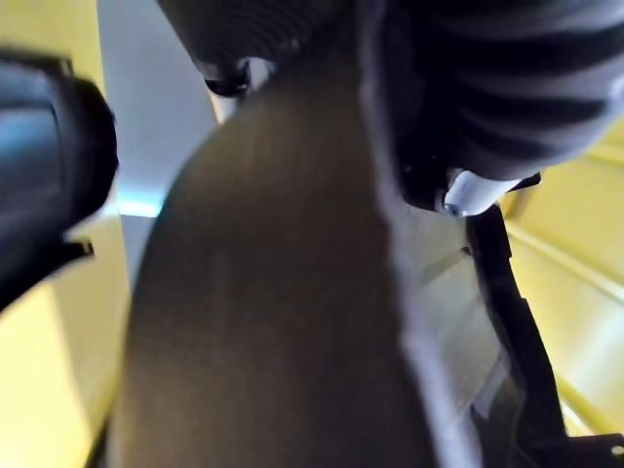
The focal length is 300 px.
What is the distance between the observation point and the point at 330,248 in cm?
5.7

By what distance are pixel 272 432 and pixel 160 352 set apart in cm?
7.1

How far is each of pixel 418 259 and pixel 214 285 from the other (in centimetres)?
6.5

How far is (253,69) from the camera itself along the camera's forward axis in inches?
3.13

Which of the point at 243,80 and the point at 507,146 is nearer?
the point at 507,146

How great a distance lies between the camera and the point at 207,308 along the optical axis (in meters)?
0.099

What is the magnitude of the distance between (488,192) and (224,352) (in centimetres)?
9.0

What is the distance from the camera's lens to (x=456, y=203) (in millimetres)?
93

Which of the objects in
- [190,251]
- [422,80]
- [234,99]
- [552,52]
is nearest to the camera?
[552,52]

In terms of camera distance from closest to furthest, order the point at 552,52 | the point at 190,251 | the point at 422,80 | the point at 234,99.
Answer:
the point at 552,52
the point at 422,80
the point at 234,99
the point at 190,251

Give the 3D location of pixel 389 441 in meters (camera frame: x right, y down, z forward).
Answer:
(0.011, 0.028, 0.045)

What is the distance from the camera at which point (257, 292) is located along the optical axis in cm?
6.0

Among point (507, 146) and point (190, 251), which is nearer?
point (507, 146)

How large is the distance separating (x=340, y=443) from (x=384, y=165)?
50mm

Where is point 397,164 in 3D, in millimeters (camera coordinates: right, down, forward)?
(19, -21, 73)

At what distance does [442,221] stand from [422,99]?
50 millimetres

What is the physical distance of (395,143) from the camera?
7.1cm

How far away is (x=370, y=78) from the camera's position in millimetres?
61

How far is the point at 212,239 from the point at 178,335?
1.35 inches

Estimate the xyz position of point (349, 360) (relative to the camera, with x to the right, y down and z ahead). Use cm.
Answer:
(0.5, 1.8, 5.0)

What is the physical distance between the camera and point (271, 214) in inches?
2.48

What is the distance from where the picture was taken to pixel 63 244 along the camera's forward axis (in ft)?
0.692

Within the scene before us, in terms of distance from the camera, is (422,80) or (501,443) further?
(501,443)
